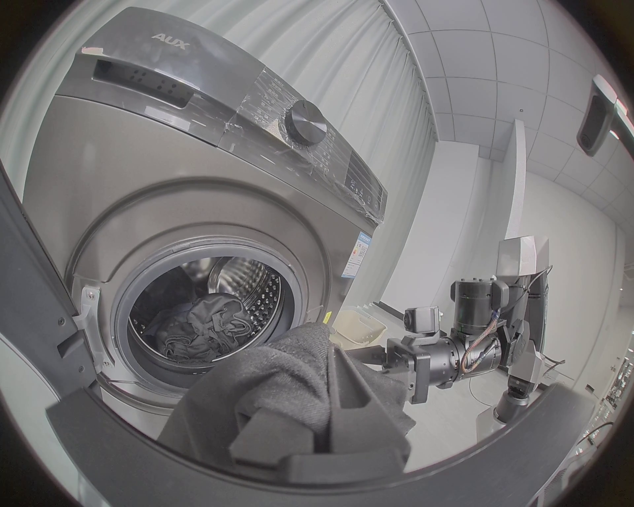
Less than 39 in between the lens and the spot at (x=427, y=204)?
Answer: nope
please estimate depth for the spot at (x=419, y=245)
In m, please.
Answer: 2.218 m
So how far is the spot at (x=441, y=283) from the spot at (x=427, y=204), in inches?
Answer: 45.5 in
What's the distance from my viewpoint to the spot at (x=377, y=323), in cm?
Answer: 90.6 cm
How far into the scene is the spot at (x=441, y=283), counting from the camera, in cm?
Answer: 201.8 cm
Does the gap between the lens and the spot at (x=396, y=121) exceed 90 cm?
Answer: yep
